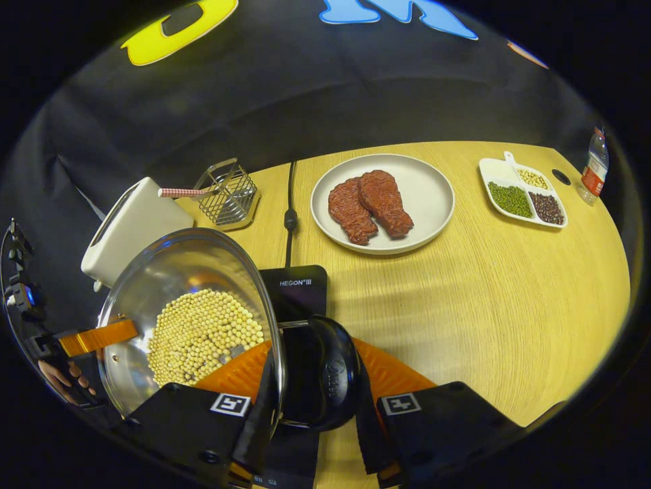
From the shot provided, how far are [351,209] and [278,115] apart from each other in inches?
10.99

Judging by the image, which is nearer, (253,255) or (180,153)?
(253,255)

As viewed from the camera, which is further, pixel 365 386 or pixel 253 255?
pixel 253 255

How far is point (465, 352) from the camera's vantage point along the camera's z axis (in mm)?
162

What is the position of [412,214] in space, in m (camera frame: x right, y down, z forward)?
(0.119, -0.046, 0.278)

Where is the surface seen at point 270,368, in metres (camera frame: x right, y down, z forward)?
(-0.026, 0.070, 0.090)

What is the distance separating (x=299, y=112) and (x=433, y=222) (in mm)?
337

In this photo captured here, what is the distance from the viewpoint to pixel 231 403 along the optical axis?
0.056 metres

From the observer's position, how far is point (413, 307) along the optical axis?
0.693 ft

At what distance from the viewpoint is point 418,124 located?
360 mm

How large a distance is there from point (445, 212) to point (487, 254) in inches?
3.21

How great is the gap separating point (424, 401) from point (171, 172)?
1.945ft

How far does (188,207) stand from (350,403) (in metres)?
0.540

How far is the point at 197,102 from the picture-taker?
0.296 m

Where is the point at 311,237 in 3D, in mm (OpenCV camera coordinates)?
(-19, -11, 302)

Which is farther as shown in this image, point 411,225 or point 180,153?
point 180,153

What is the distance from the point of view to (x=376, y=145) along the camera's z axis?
411 millimetres

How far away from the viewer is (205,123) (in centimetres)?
34.4

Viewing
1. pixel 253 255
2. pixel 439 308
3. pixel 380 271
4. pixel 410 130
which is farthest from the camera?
pixel 410 130

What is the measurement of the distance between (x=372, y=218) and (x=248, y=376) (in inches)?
9.88

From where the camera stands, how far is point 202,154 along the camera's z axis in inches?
15.71

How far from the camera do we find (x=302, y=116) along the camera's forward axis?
0.362 m

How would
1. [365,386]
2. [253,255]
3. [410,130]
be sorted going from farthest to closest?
1. [410,130]
2. [253,255]
3. [365,386]
